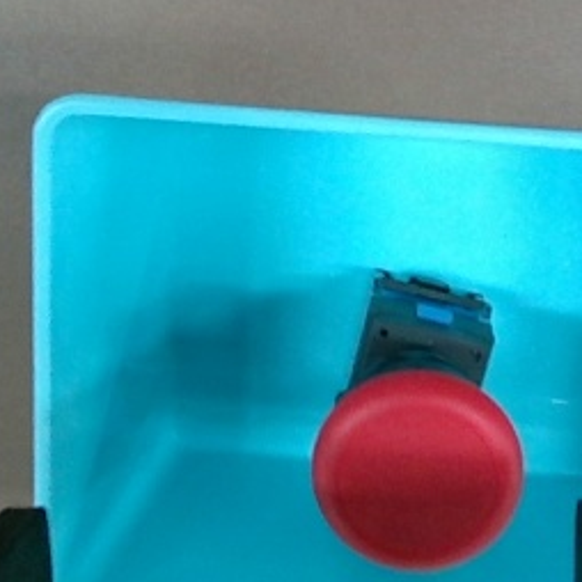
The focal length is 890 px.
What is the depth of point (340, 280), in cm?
23.5
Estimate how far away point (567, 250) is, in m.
0.231
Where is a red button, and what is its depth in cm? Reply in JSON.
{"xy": [420, 463], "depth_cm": 15.8}
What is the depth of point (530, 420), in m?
0.240
